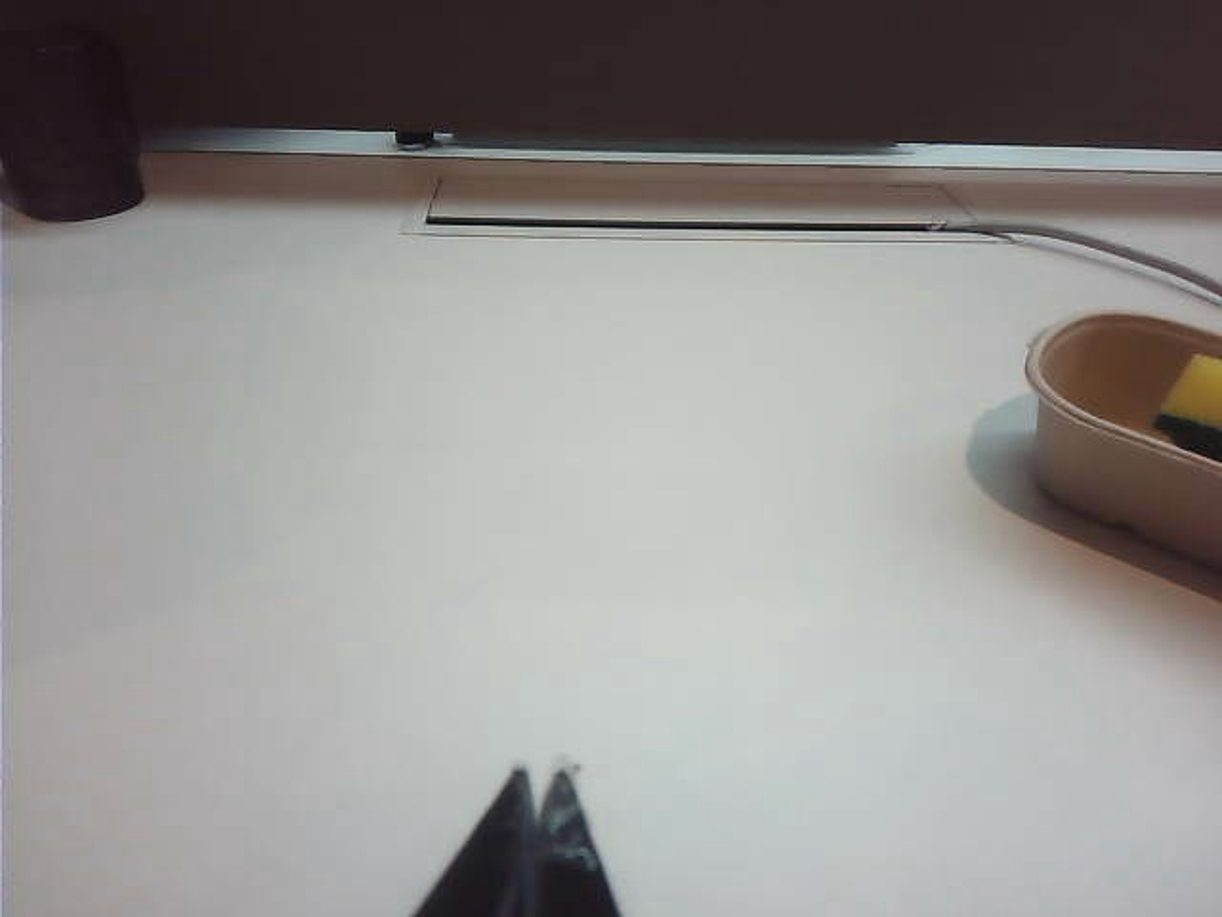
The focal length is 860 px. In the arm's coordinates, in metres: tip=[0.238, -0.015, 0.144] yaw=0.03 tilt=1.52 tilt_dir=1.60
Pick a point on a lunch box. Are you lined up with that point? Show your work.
Lunch box: pixel (1108, 449)
Spot straight below the gripper: below the picture
Gap right in the picture ≈ 0.181 m
Gap up in the picture ≈ 0.206 m
Picture right, in the arm's axes = (cos(yaw), sin(yaw)) = (cos(0.03), sin(0.03)) = (1.000, 0.030)
Picture up, in the arm's axes = (-sin(yaw), cos(yaw)) = (-0.030, 1.000)
Move = gap right × picture right + gap up × picture up = 0.181 × (1.000, 0.030) + 0.206 × (-0.030, 1.000) = (0.175, 0.211) m
Goal = tip + move = (0.238, -0.015) + (0.175, 0.211) = (0.413, 0.196) m
Length of the move = √(0.175² + 0.211²) = 0.274 m
Lined up (within 0.02 m)? 0.274 ≥ 0.02, so no
